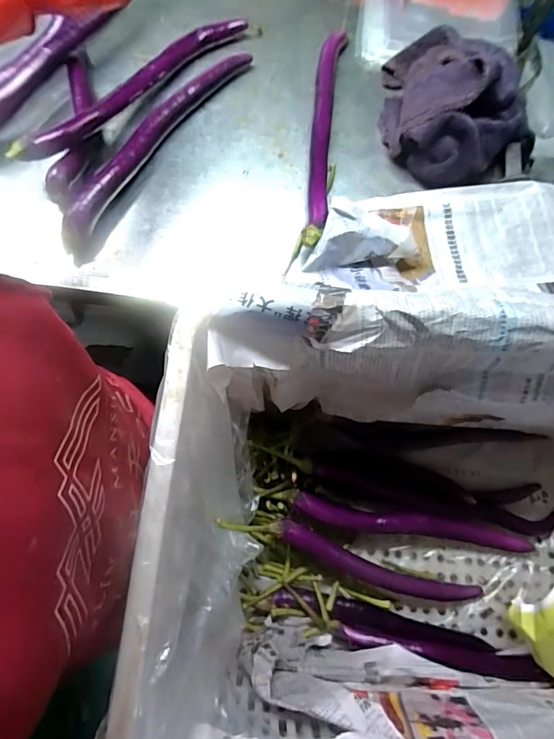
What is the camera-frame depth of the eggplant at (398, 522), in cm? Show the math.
Edges: (293, 505), (534, 547)
Physical size across the view ≈ 34.1 cm
Apparent size = √((534 − 293)² + (547 − 505)²) = 245 px
Focal length ≈ 420 px
Distance from the camera = focal length × physical size ÷ apparent size = 420 × 34.1 ÷ 245 = 58.5 cm
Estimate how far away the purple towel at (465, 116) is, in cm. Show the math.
Edges: (447, 26), (447, 186)
Physical size across the view ≈ 19.1 cm
Apparent size = 186 − 26 = 160 px
Distance from the camera = focal length × physical size ÷ apparent size = 420 × 19.1 ÷ 160 = 50.1 cm
